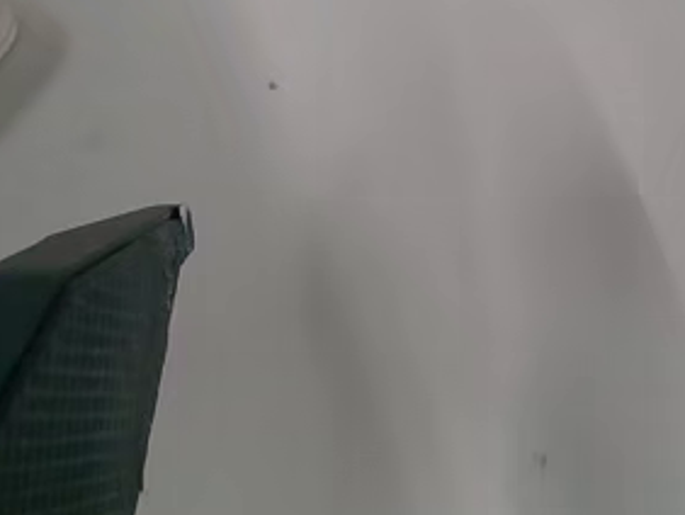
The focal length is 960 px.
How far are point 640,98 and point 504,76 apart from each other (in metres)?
0.024

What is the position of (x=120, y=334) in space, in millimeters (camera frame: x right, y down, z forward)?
(-19, 6, 89)

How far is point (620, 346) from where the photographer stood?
5.42 inches

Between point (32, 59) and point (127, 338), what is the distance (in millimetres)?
98

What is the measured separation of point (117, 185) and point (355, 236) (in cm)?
4.0

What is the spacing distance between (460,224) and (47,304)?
0.277ft

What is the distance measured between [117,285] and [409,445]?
0.060 metres

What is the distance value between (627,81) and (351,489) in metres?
0.082

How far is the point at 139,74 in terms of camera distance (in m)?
0.170

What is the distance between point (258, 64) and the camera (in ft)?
0.552

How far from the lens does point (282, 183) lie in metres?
0.156

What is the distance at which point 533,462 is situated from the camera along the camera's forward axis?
0.432 ft

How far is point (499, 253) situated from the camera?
14.7 centimetres

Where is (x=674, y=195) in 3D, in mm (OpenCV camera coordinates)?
(53, -10, 148)

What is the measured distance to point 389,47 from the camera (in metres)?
0.168

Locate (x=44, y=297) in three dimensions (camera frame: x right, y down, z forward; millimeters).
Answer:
(-22, 3, 77)

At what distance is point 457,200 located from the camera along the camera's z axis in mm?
152

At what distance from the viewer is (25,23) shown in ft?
0.578
